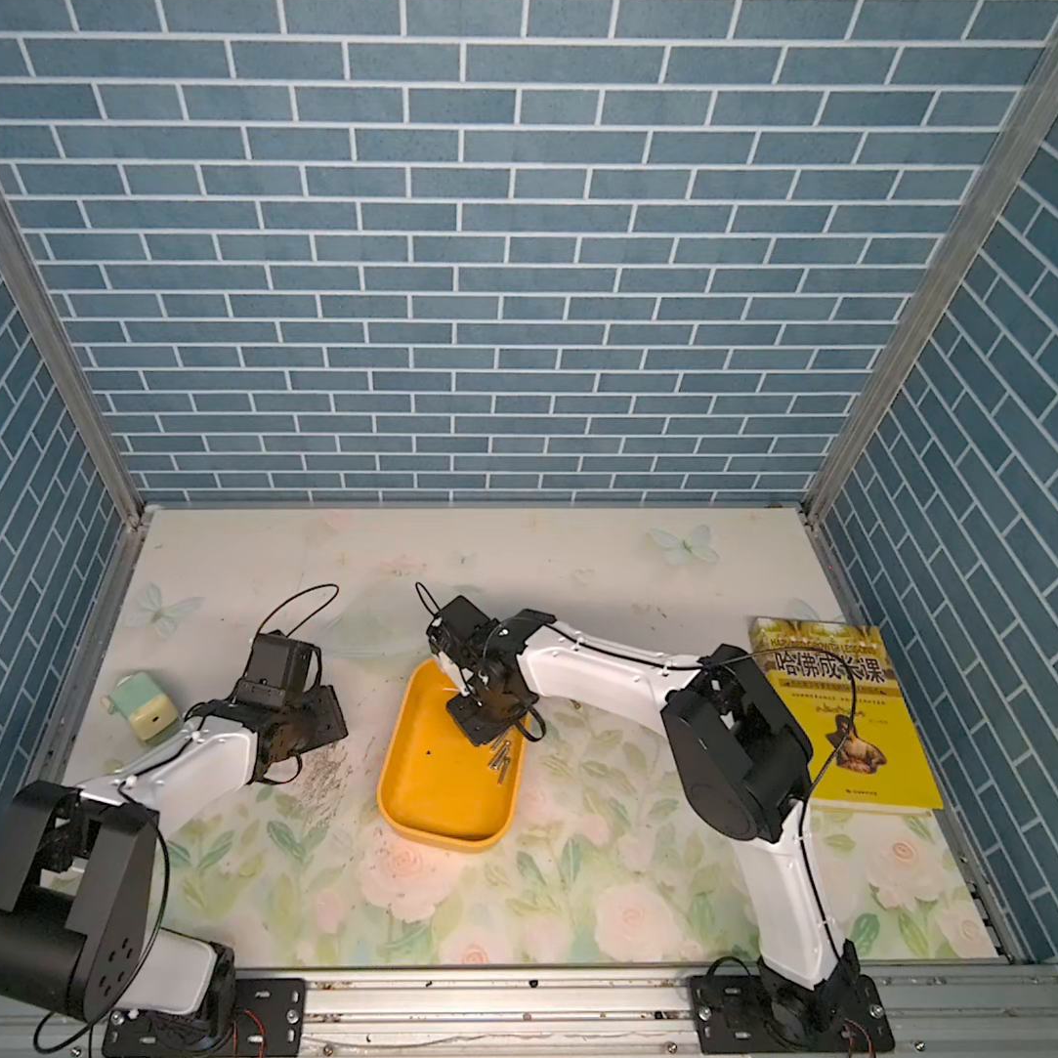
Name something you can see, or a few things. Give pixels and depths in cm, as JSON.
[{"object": "aluminium mounting rail", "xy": [940, 1013], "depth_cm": 77.0}]
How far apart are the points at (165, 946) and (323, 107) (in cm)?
84.9
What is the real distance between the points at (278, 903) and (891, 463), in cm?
104.7
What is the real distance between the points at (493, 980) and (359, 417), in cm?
79.4
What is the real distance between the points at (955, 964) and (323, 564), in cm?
96.2
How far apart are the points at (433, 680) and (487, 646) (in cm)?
23.9
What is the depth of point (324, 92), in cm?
78.9
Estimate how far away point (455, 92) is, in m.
0.787
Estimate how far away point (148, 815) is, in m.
0.480
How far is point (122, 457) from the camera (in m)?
1.181
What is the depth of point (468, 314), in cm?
99.5
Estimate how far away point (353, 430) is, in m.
1.151
